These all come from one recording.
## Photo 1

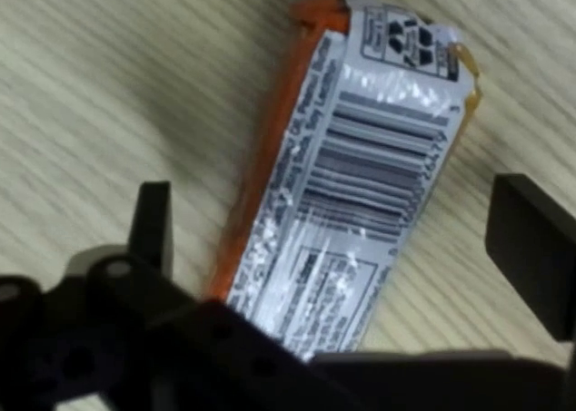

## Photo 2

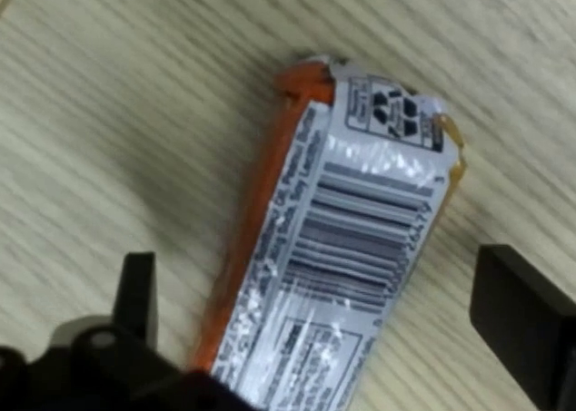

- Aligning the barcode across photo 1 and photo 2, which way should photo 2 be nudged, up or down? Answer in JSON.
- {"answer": "up"}
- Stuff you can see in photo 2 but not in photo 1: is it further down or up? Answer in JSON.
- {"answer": "up"}
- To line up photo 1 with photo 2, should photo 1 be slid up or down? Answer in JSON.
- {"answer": "down"}
